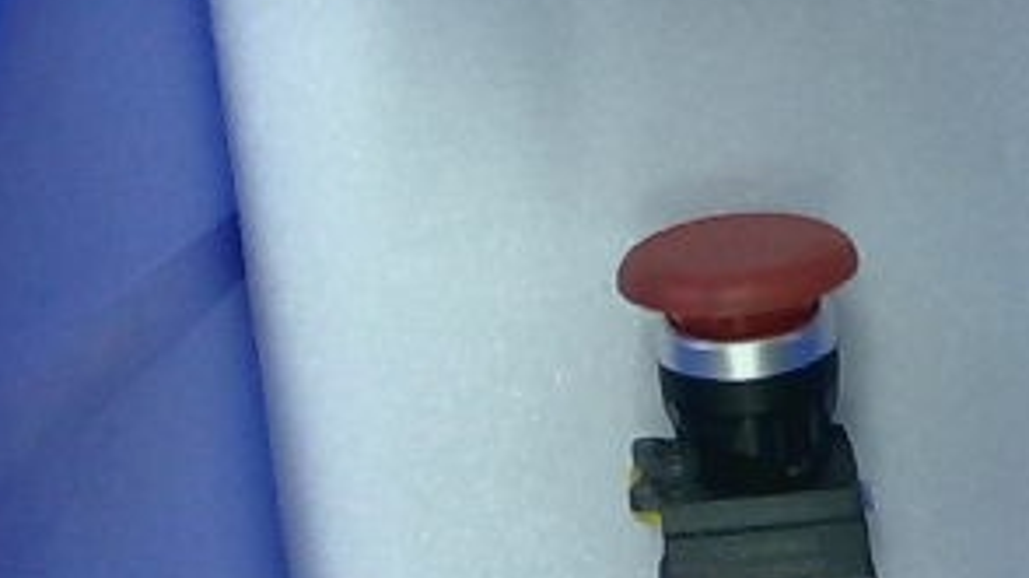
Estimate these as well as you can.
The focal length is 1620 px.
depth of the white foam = 0.275 meters
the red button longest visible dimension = 0.037 meters
